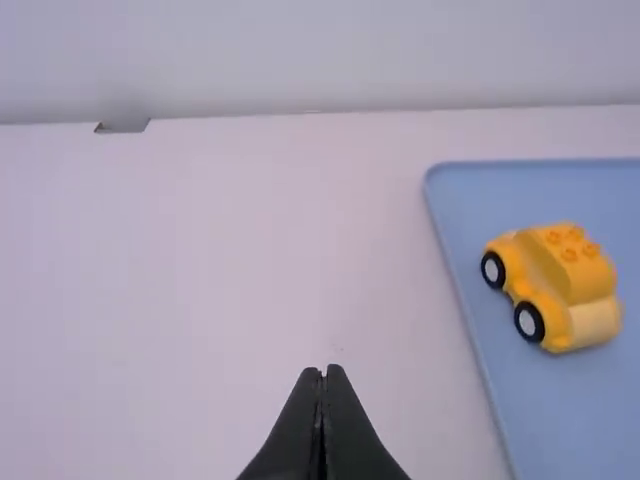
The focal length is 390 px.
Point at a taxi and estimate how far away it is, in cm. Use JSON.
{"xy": [565, 281], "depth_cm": 25.0}
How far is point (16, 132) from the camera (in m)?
0.499
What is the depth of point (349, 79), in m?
0.515
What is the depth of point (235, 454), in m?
0.233
